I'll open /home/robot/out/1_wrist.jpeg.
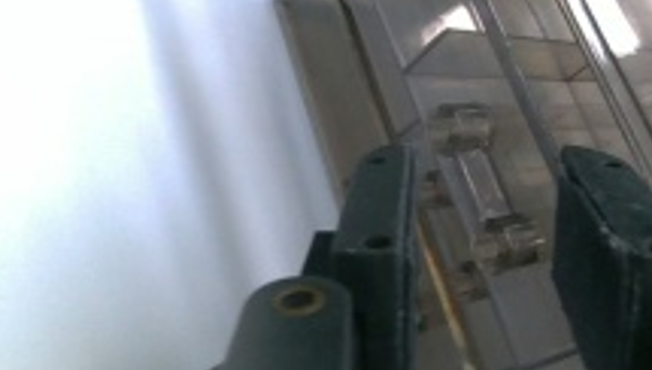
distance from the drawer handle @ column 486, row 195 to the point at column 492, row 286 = 2cm.
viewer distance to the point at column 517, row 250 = 13cm.
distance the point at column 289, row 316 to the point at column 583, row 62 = 9cm.
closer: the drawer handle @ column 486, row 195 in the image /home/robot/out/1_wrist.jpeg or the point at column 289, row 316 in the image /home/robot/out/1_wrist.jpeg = The point at column 289, row 316 in the image /home/robot/out/1_wrist.jpeg.
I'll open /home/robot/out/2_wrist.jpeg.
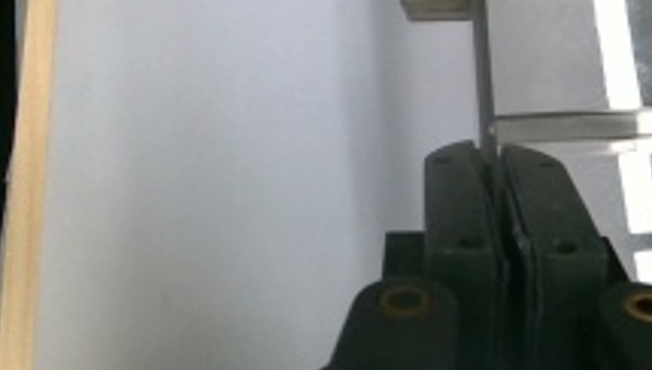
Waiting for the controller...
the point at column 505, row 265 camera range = 8cm.
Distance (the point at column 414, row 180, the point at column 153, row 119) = 8cm.
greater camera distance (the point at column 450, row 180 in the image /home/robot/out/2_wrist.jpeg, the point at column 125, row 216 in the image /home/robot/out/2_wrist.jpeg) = The point at column 125, row 216 in the image /home/robot/out/2_wrist.jpeg.
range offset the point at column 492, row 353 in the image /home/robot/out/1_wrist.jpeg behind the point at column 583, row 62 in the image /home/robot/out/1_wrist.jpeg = 3cm.
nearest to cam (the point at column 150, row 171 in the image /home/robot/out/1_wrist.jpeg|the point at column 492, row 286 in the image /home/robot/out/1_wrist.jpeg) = The point at column 492, row 286 in the image /home/robot/out/1_wrist.jpeg.
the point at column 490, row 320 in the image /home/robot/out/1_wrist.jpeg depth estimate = 16cm.
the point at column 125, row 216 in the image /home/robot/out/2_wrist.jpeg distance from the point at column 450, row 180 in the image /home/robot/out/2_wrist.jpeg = 12cm.
